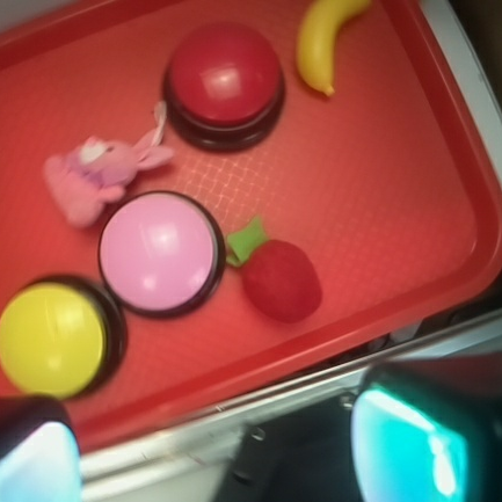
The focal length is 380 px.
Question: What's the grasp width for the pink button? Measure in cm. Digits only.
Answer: 7.7

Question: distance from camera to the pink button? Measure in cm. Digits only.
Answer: 23.6

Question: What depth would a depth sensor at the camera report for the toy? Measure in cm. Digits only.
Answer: 24.1

